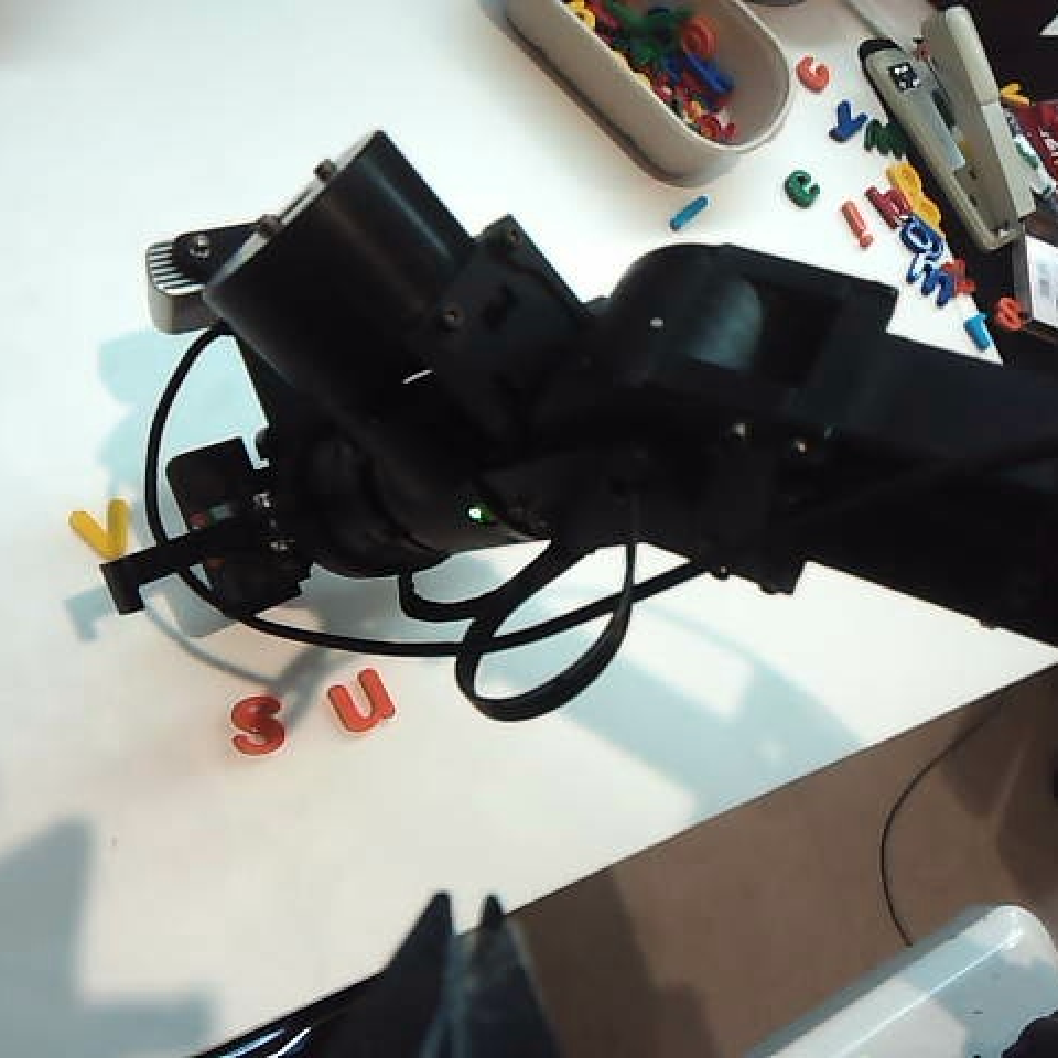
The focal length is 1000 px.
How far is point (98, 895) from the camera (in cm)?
37.5
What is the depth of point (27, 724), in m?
0.381
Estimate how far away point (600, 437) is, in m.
0.226
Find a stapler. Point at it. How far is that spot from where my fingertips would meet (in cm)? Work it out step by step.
Where the fingertips would meet: at (463, 932), depth ~ 9.5 cm
Stapler: at (942, 89), depth ~ 69.0 cm
Ahead = object depth - fingertip depth = 69.0 - 9.5 = 59.5 cm
Right of the fingertips ~ 27.0 cm
Down from the fingertips ~ -34.1 cm
Total distance = sqrt(ahead**2 + right**2 + down**2) = sqrt(59.5**2 + 27.0**2 + (-34.1)**2) = 73.7 cm
